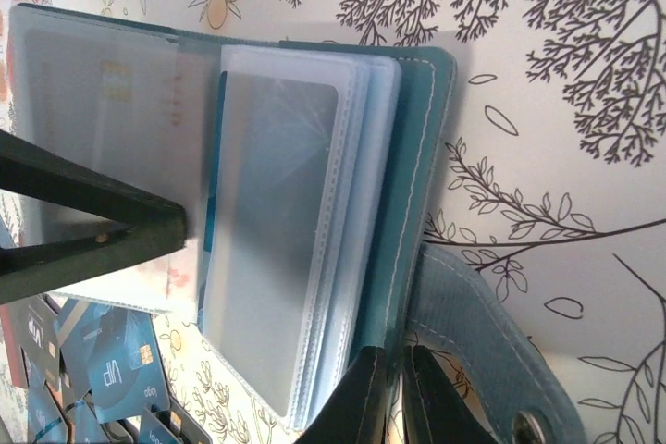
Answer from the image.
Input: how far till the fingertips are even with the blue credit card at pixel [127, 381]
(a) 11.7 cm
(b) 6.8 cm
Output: (b)
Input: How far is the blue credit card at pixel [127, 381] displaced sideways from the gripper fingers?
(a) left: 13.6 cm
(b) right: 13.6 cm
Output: (a)
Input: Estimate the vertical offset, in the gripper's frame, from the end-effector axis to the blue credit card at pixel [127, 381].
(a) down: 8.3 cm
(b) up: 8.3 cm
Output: (a)
